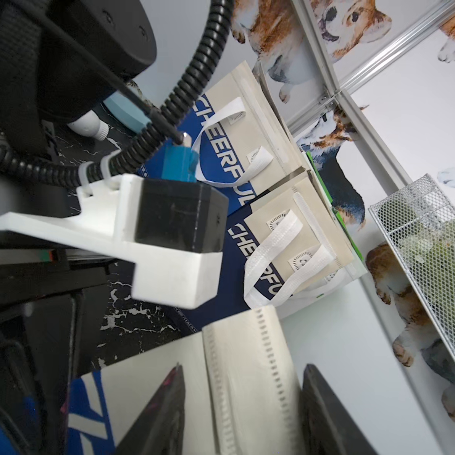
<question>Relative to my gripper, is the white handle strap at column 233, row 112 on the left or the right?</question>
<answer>Left, no doubt.</answer>
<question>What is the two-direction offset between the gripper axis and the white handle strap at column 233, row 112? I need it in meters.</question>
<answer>The gripper should go 0.021 meters left and 0.066 meters up.</answer>
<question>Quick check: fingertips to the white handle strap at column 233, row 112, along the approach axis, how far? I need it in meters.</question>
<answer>Approx. 0.378 meters.</answer>
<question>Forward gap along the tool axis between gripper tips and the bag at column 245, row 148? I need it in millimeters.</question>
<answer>362 millimeters along the approach axis.</answer>
